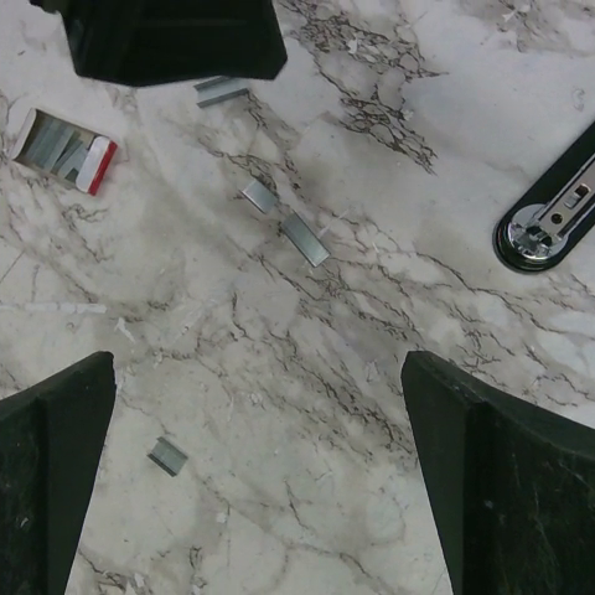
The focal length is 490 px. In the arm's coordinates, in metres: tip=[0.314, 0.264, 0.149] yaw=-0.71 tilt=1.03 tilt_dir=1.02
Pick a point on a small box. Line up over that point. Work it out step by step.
Small box: pixel (60, 149)
Where the gripper would land: (325, 360)
Gap right in the image ≈ -0.178 m
Gap up in the image ≈ 0.142 m
Image right, in the arm's axes = (cos(yaw), sin(yaw)) = (cos(-0.71), sin(-0.71)) = (0.758, -0.652)
Image up, in the arm's axes = (-sin(yaw), cos(yaw)) = (0.652, 0.758)
Move = gap right × image right + gap up × image up = -0.178 × (0.758, -0.652) + 0.142 × (0.652, 0.758) = (-0.042, 0.224) m
Target = tip + move = (0.314, 0.264) + (-0.042, 0.224) = (0.272, 0.488) m
Distance to move = √((-0.042)² + 0.224²) = 0.228 m
Lined up to begin with (within 0.02 m)? 0.228 ≥ 0.02, so no
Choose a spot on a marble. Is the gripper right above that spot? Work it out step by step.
Marble: pixel (412, 117)
Where the gripper would land: (325, 360)
Gap right in the image ≈ 0.053 m
Gap up in the image ≈ 0.138 m
Image right, in the arm's axes = (cos(yaw), sin(yaw)) = (cos(-0.71), sin(-0.71)) = (0.758, -0.652)
Image up, in the arm's axes = (-sin(yaw), cos(yaw)) = (0.652, 0.758)
Move = gap right × image right + gap up × image up = 0.053 × (0.758, -0.652) + 0.138 × (0.652, 0.758) = (0.130, 0.070) m
Target = tip + move = (0.314, 0.264) + (0.130, 0.070) = (0.444, 0.334) m
Distance to move = √(0.130² + 0.070²) = 0.148 m
Lined up (within 0.02 m)? 0.148 ≥ 0.02, so no
